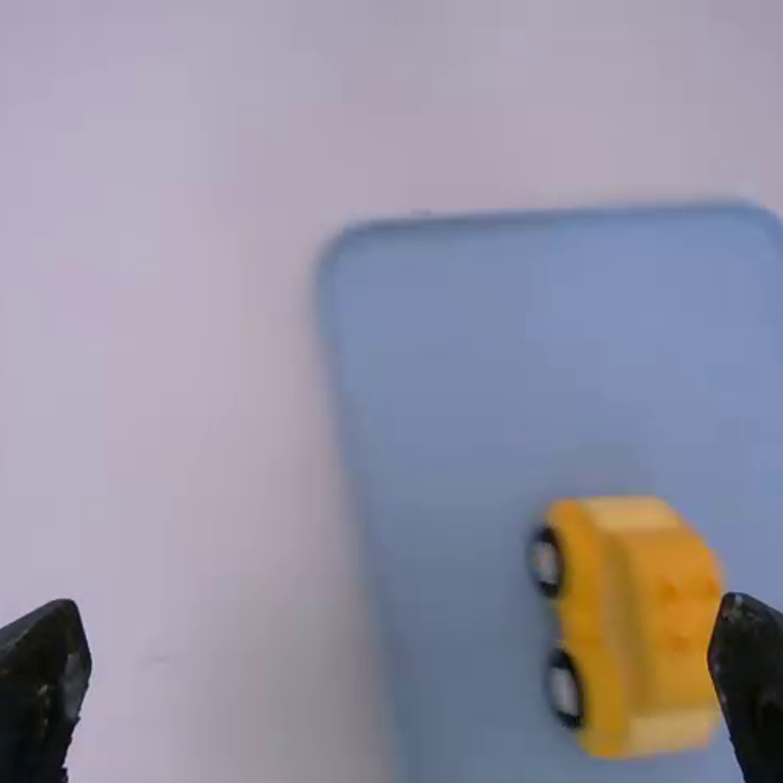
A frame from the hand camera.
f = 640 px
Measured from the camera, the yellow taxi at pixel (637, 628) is 0.217 meters away.
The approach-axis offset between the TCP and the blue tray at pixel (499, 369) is 0.205 meters.
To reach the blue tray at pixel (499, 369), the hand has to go right.
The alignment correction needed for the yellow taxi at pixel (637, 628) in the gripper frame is 0.081 meters right and 0.093 meters down.
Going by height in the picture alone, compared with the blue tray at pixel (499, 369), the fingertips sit lower.
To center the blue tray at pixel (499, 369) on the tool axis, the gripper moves 0.046 meters right and 0.046 meters down.
